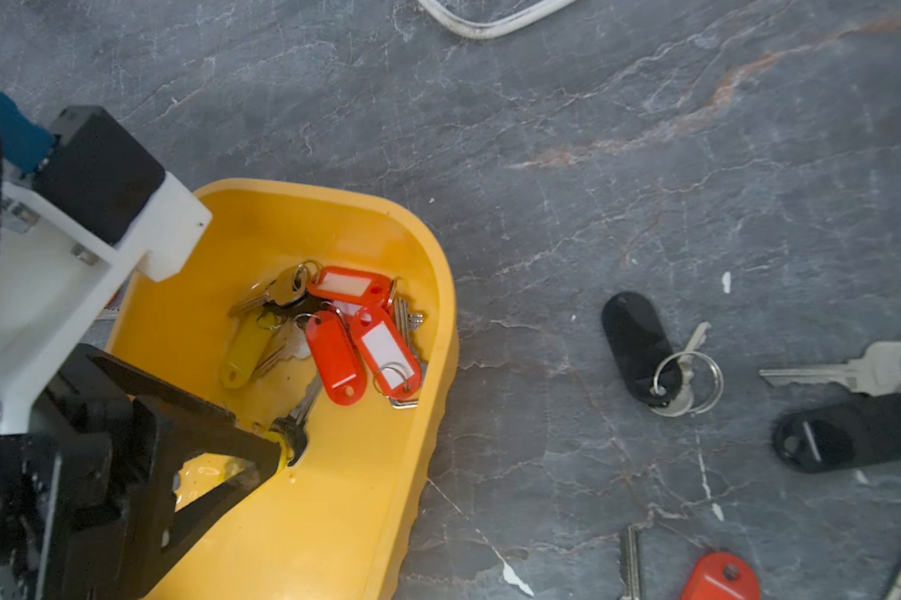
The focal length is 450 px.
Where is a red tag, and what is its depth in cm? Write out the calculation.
Position in the image: (340, 367)
Endpoints: (320, 311), (352, 403)
Apparent span = √((352 − 320)² + (403 − 311)²) = 97 px
True span ≈ 4.9 cm
Depth = focal length × true span / apparent span = 450 × 4.9 / 97 = 22.7 cm
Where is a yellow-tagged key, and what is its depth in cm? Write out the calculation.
Position in the image: (260, 323)
Endpoints: (223, 385), (268, 311)
Apparent span = √((268 − 223)² + (385 − 311)²) = 87 px
True span ≈ 4.8 cm
Depth = focal length × true span / apparent span = 450 × 4.8 / 87 = 24.8 cm
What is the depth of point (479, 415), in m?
0.218
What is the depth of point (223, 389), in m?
0.267
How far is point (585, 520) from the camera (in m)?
0.195
